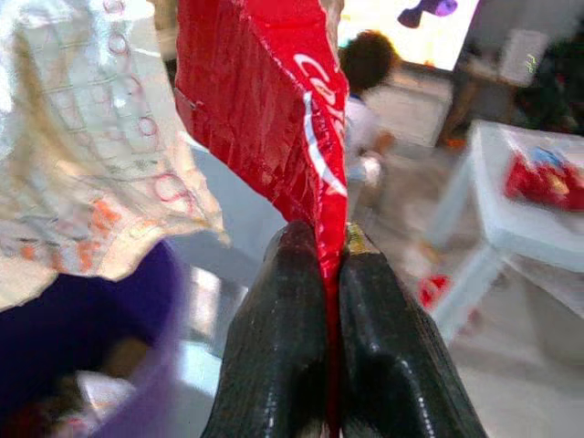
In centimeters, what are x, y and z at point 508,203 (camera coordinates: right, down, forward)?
(43.1, -1.8, 73.2)

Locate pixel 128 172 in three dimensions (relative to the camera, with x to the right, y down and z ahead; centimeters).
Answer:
(-8.0, -2.0, 18.3)

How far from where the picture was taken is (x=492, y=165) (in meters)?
0.844

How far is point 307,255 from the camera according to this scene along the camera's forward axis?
6.9 centimetres

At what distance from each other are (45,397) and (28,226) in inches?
16.74

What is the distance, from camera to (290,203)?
11.3 cm

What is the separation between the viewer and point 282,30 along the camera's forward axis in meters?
0.095

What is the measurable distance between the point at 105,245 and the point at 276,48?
0.518ft

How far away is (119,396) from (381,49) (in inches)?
41.01

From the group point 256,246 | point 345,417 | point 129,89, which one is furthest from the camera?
point 256,246

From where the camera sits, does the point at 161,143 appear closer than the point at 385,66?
Yes

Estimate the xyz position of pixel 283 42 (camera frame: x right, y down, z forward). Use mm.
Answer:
(-2, -43, 94)

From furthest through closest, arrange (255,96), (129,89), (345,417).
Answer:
(129,89) → (255,96) → (345,417)

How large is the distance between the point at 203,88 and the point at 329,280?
106mm

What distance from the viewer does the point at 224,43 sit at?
0.384 feet

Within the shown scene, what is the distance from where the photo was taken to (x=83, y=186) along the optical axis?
188 mm

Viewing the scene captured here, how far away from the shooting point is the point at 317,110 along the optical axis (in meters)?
0.084

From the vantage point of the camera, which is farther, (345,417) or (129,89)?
(129,89)

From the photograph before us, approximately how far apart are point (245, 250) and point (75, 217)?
324 millimetres

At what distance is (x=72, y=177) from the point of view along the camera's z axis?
0.184 meters

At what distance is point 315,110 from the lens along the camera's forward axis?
0.085m

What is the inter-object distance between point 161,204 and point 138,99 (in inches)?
2.15

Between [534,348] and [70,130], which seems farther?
[534,348]
